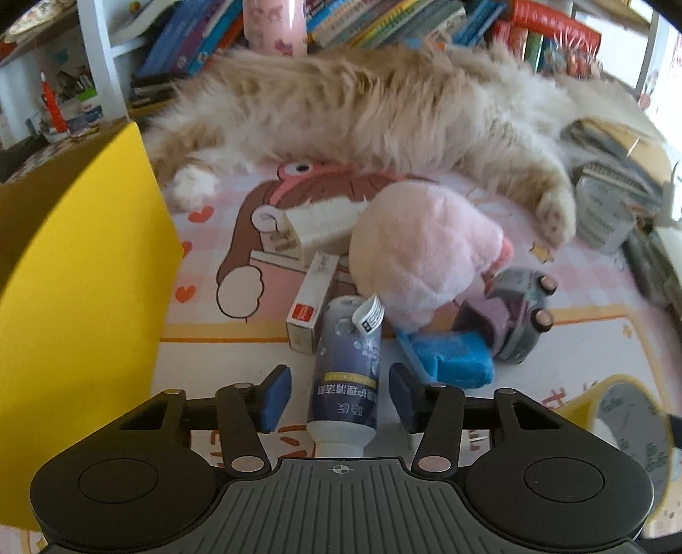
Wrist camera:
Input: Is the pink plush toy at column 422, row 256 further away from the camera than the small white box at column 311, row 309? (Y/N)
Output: N
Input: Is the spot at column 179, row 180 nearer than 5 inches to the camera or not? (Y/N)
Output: N
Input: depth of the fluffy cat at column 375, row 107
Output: 9.9 inches
